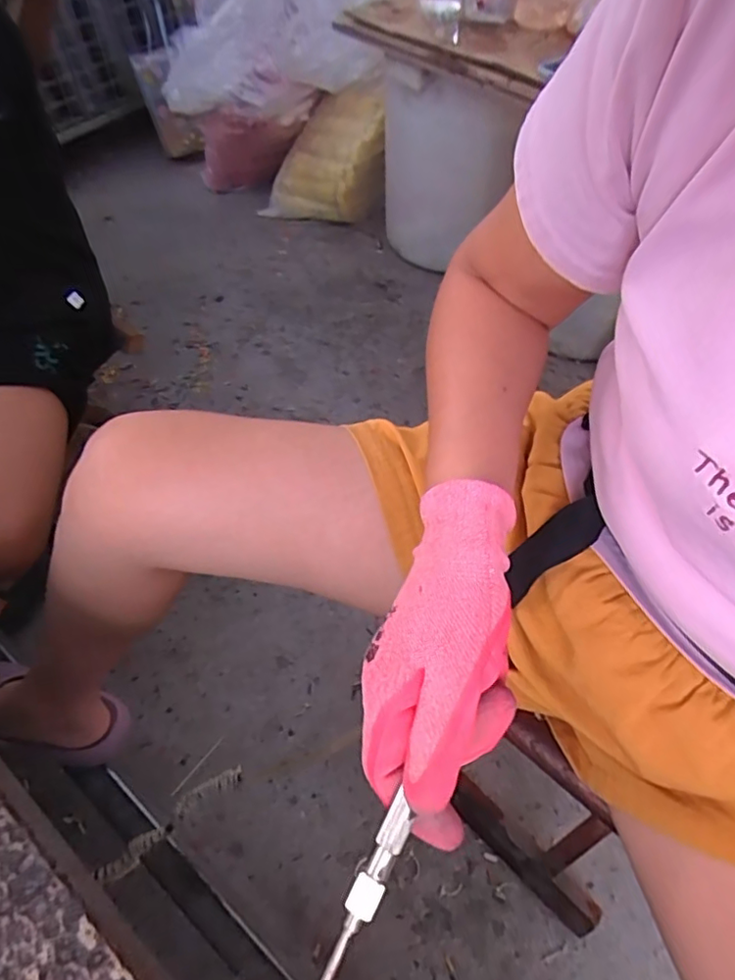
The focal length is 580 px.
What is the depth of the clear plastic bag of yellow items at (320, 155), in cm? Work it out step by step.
Opposite edges: (377, 77), (307, 218)
Physical span ≈ 37.8 cm
Span in the image = √((377 − 307)² + (218 − 77)²) = 157 px
Distance = focal length × physical span / span in the image = 580 × 37.8 / 157 = 139.6 cm
